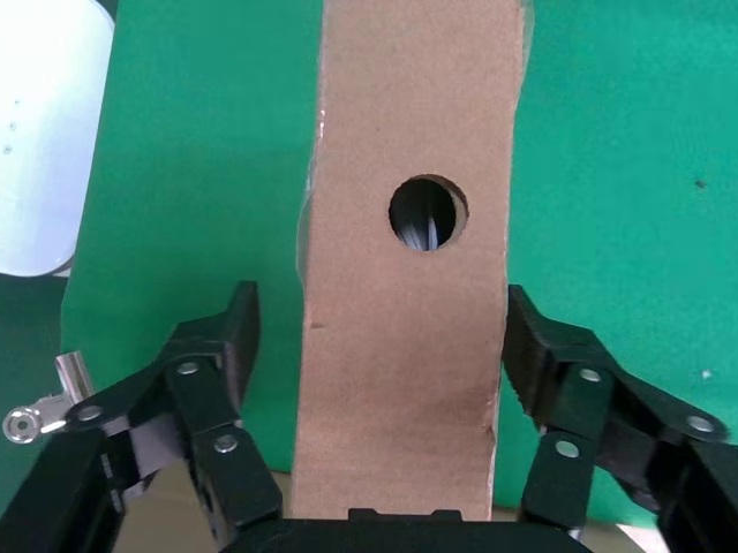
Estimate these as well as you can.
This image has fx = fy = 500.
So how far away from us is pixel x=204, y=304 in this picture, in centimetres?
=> Its depth is about 39 centimetres.
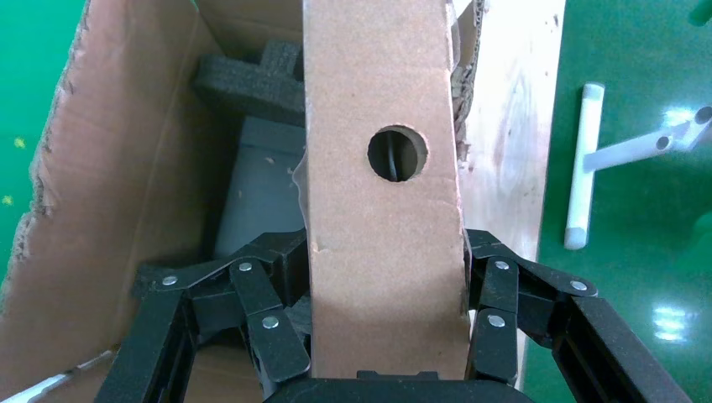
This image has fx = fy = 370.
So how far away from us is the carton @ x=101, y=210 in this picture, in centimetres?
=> Its depth is about 33 centimetres.
